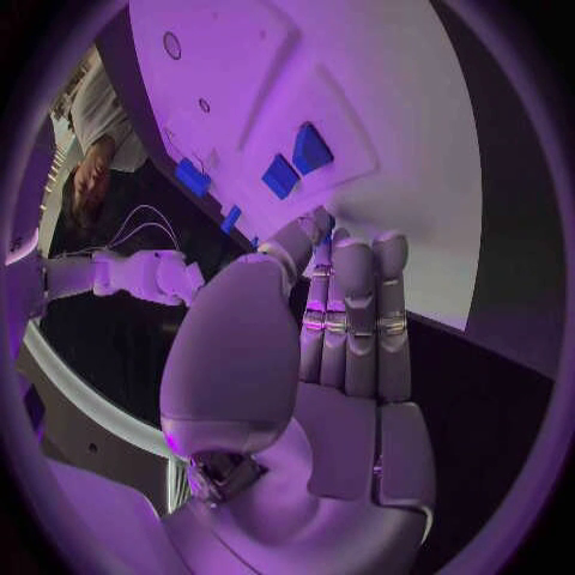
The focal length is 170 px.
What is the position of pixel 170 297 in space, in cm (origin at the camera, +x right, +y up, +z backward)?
(-28.2, -2.3, -32.3)

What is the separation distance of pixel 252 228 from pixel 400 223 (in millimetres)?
237

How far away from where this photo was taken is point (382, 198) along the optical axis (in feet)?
0.280

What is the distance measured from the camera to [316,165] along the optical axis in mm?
76

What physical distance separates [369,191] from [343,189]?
19mm

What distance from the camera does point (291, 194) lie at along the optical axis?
0.134 meters

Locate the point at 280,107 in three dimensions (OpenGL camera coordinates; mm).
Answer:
(-5, 85, -72)

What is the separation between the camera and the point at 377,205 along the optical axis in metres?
0.093

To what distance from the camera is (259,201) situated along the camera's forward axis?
187mm

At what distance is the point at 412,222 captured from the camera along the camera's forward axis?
0.083 m

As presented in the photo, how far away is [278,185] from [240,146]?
56mm

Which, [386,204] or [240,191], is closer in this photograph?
[386,204]

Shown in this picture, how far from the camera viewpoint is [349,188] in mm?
96

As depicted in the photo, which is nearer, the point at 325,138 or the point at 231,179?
the point at 325,138

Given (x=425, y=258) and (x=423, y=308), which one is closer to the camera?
(x=425, y=258)

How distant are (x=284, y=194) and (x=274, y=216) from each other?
0.091 m

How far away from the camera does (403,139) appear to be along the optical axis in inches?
2.00

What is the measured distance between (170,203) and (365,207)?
65.2 centimetres

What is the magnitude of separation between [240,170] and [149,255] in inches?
12.06

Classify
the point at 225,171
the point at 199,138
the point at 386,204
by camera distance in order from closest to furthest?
the point at 386,204 < the point at 199,138 < the point at 225,171

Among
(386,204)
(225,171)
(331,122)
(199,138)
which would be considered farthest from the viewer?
(225,171)

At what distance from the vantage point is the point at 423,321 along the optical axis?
16.8 cm

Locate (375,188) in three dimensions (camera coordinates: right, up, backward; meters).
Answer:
(0.054, 0.048, -0.083)
